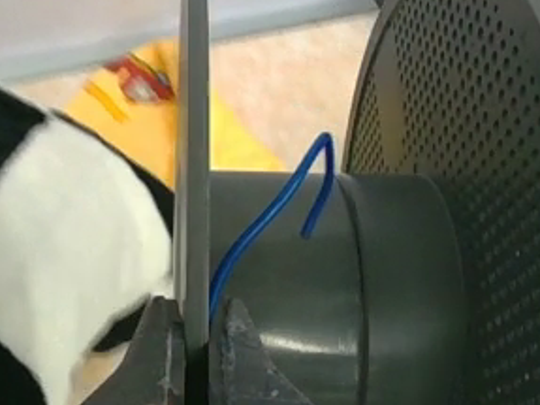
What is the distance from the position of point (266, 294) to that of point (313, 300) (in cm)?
1.1

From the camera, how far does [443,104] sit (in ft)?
0.66

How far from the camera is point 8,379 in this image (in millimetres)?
387

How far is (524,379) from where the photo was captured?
0.515 ft

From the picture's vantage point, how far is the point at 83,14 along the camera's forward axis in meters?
0.72

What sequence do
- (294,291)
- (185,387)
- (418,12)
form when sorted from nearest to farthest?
1. (185,387)
2. (294,291)
3. (418,12)

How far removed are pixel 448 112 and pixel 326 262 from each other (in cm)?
4.8

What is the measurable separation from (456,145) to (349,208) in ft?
0.09

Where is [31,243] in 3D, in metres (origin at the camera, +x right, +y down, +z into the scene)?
(-0.125, 0.021, 0.414)

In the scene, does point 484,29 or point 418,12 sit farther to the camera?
point 418,12

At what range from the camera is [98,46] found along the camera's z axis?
2.489 ft

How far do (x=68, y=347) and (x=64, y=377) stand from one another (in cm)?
1.7

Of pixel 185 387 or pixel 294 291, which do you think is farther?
pixel 294 291

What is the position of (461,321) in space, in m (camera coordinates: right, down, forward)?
(0.041, 0.026, 0.181)

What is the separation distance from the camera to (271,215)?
179 millimetres

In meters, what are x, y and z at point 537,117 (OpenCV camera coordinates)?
(0.050, -0.016, 0.159)

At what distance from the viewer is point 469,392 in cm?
17.8

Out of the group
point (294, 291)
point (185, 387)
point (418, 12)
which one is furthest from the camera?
point (418, 12)

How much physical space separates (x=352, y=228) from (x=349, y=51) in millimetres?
766

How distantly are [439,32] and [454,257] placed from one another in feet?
0.19

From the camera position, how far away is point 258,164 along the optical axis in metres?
0.73

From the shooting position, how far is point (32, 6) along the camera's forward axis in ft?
2.20
